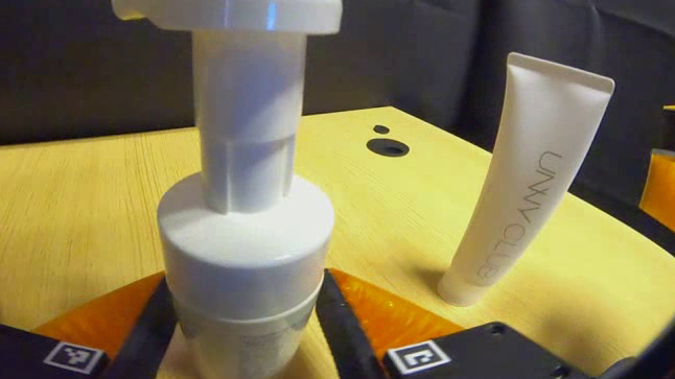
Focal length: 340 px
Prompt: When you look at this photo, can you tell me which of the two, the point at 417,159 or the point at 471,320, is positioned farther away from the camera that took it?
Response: The point at 417,159

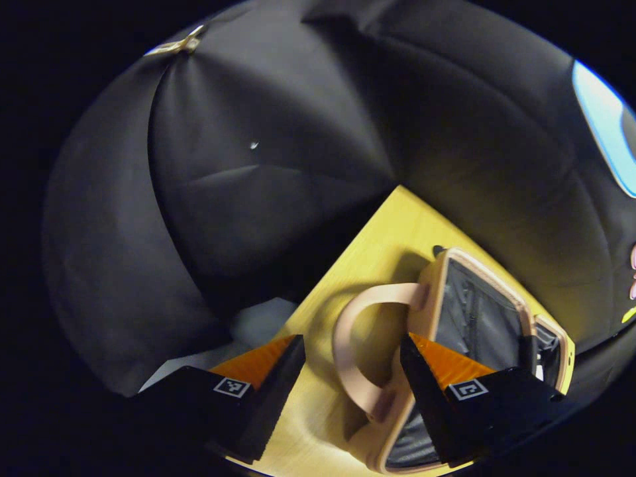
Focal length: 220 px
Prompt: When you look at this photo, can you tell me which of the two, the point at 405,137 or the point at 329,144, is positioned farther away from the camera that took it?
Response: The point at 329,144

